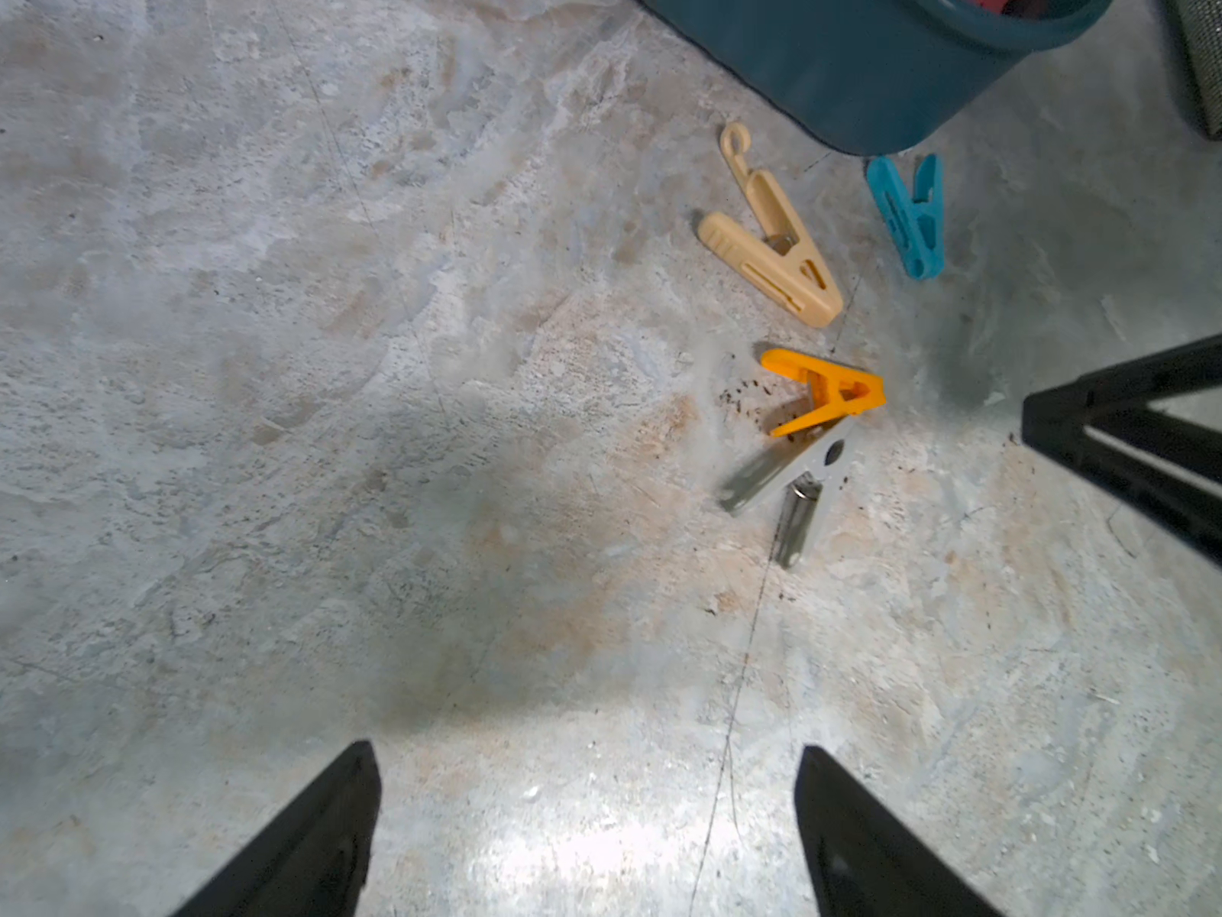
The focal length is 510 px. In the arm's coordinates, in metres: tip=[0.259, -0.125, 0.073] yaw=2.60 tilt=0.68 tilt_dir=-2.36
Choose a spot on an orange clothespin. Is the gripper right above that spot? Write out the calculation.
Orange clothespin: pixel (848, 393)
Going straight down, the gripper lands at: (546, 682)
Offset right in the image: about 0.114 m
Offset up in the image: about 0.092 m
Image right, in the arm's axes = (cos(yaw), sin(yaw)) = (cos(2.60), sin(2.60)) = (-0.857, 0.516)
Image up, in the arm's axes = (-sin(yaw), cos(yaw)) = (-0.516, -0.857)
Move = offset right * image right + offset up * image up = 0.114 * (-0.857, 0.516) + 0.092 * (-0.516, -0.857) = (-0.145, -0.020) m
New position = tip + move = (0.259, -0.125) + (-0.145, -0.020) = (0.114, -0.145) m
Distance to move = sqrt((-0.145)^2 + (-0.020)^2) = 0.146 m
Lined up (within 0.02 m)? 0.146 >= 0.02, so no
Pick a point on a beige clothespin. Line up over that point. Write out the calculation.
Beige clothespin: pixel (781, 262)
Going straight down, the gripper lands at: (546, 682)
Offset right in the image: about 0.081 m
Offset up in the image: about 0.131 m
Image right, in the arm's axes = (cos(yaw), sin(yaw)) = (cos(2.60), sin(2.60)) = (-0.857, 0.516)
Image up, in the arm's axes = (-sin(yaw), cos(yaw)) = (-0.516, -0.857)
Move = offset right * image right + offset up * image up = 0.081 * (-0.857, 0.516) + 0.131 * (-0.516, -0.857) = (-0.137, -0.070) m
New position = tip + move = (0.259, -0.125) + (-0.137, -0.070) = (0.122, -0.195) m
Distance to move = sqrt((-0.137)^2 + (-0.070)^2) = 0.154 m
Lined up before moving (within 0.02 m)? 0.154 >= 0.02, so no
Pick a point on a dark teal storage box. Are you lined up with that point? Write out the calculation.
Dark teal storage box: pixel (868, 68)
Going straight down, the gripper lands at: (546, 682)
Offset right in the image: about 0.102 m
Offset up in the image: about 0.185 m
Image right, in the arm's axes = (cos(yaw), sin(yaw)) = (cos(2.60), sin(2.60)) = (-0.857, 0.516)
Image up, in the arm's axes = (-sin(yaw), cos(yaw)) = (-0.516, -0.857)
Move = offset right * image right + offset up * image up = 0.102 * (-0.857, 0.516) + 0.185 * (-0.516, -0.857) = (-0.183, -0.106) m
New position = tip + move = (0.259, -0.125) + (-0.183, -0.106) = (0.076, -0.231) m
Distance to move = sqrt((-0.183)^2 + (-0.106)^2) = 0.211 m
Lined up (within 0.02 m)? 0.211 >= 0.02, so no
